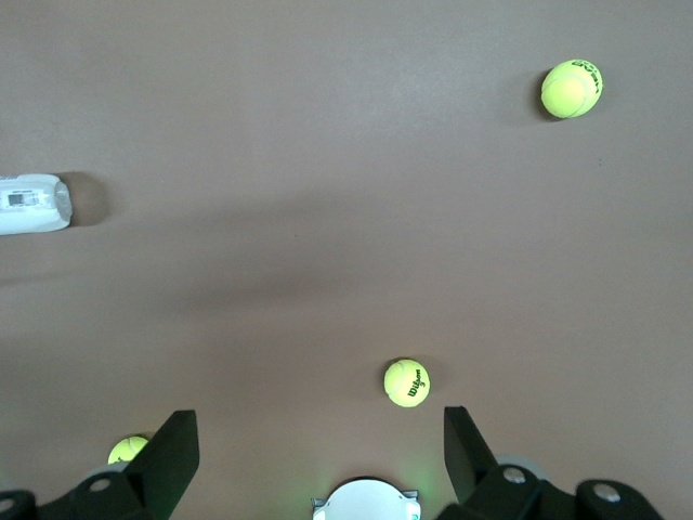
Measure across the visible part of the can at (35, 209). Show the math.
Real size ≈ 7.5 cm
Endpoints: (33, 175), (37, 232)
Apparent size = √((37 - 33)² + (232 - 175)²) = 57 px
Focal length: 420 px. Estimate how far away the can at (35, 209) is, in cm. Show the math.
Depth = focal length × real size / apparent size = 420 × 7.5 / 57 = 55.3 cm
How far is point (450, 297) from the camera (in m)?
0.623
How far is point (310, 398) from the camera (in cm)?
67.4
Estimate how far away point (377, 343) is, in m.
0.646
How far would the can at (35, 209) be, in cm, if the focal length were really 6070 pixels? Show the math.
Depth = focal length × real size / apparent size = 6070 × 7.5 / 57 = 798.7 cm
